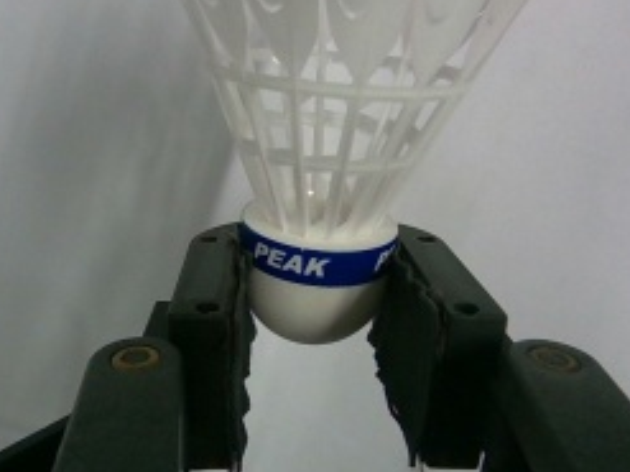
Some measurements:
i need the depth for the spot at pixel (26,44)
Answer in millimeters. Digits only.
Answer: 151
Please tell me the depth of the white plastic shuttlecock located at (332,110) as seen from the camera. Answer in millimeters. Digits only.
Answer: 72
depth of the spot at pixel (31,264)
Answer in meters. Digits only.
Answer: 0.159
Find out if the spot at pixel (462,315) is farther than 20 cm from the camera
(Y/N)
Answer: N.
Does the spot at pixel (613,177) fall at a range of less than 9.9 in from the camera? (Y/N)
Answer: Y.
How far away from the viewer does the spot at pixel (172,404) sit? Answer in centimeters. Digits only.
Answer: 6.1
